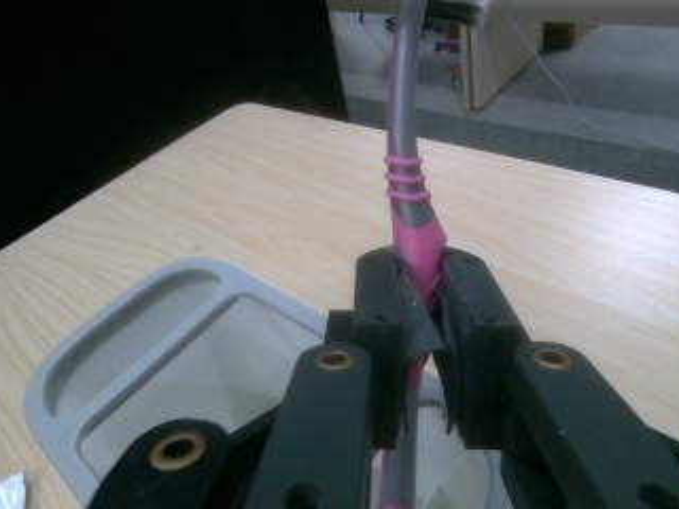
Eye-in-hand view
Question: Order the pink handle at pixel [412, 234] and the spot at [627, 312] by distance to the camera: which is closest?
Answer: pink handle at pixel [412, 234]

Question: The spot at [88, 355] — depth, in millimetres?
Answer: 169

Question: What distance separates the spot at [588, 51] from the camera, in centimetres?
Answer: 180.9

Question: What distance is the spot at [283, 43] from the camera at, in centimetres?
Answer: 120.6

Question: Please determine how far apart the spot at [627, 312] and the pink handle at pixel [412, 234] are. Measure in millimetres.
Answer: 217

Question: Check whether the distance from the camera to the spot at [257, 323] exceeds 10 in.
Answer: No.

